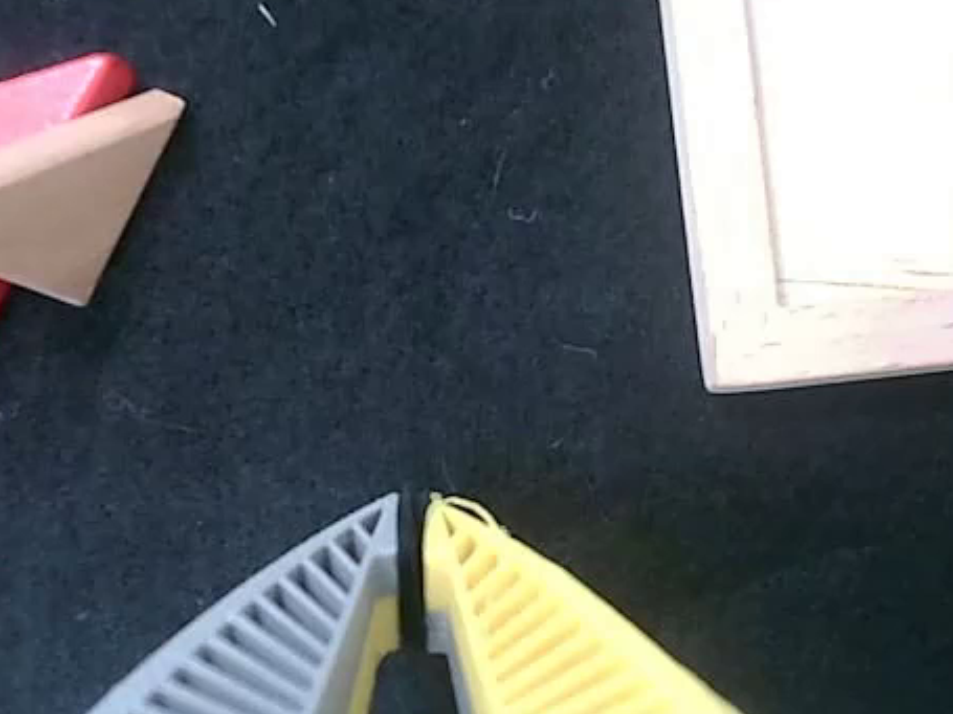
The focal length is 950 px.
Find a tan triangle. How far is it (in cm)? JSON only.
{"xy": [34, 210], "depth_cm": 12.7}
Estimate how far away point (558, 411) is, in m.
0.136
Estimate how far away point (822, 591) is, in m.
0.131
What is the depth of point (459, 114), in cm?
14.1
